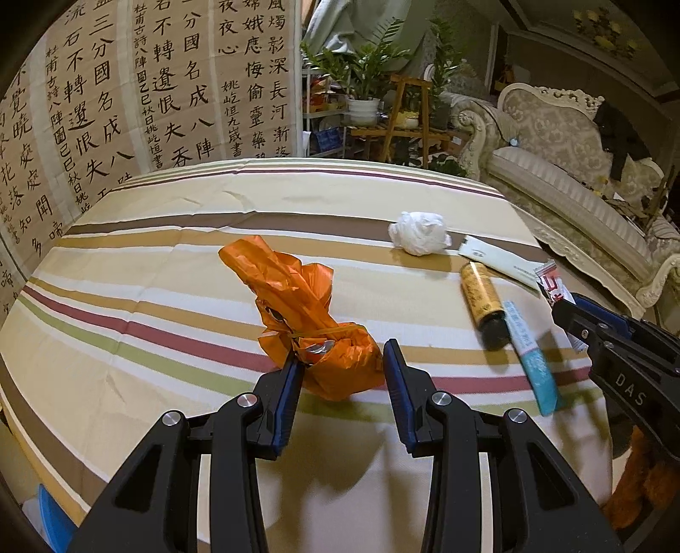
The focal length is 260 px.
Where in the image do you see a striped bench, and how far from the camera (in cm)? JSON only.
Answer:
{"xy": [169, 264], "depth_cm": 20.8}

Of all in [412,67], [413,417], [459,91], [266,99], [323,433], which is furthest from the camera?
[459,91]

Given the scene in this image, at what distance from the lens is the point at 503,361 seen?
0.155 metres

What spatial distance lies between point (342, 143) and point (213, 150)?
83.2cm

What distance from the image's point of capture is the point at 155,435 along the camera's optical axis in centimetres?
5.3

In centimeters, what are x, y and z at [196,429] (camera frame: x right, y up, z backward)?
(-4.9, -4.7, -6.7)

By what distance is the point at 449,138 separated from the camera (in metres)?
1.123

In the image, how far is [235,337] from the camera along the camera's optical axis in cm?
16.3

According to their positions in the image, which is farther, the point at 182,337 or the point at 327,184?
the point at 327,184

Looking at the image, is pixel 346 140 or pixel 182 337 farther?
pixel 346 140

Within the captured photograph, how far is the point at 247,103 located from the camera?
0.721 meters

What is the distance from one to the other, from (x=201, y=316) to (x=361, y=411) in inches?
5.14

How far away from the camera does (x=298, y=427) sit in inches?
4.99

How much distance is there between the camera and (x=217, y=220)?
0.257 metres

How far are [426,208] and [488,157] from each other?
55.95 inches

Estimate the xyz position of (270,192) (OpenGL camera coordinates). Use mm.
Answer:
(-90, 117, -301)

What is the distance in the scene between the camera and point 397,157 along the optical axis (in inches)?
49.73

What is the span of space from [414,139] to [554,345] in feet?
4.276

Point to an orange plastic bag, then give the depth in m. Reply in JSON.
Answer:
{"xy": [316, 323], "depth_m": 0.109}
